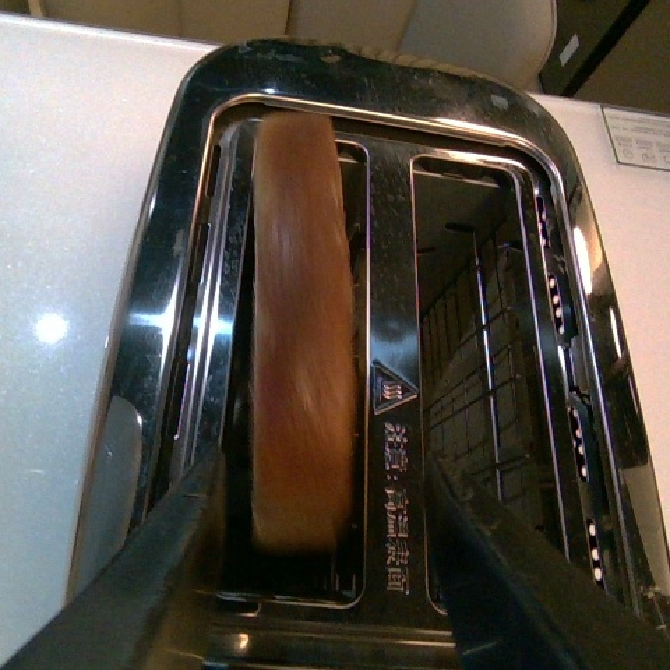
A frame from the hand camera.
Input: Is it correct to say that the bread at (303, 320) sits nearer to the camera than the toaster at (392, 99)?
[A] no
[B] yes
Output: [B]
Input: If y coordinates were measured upward from the bottom edge of the photo, which of the bread at (303, 320) or the toaster at (392, 99) would have the larger y?
[A] the bread
[B] the toaster
Output: [B]
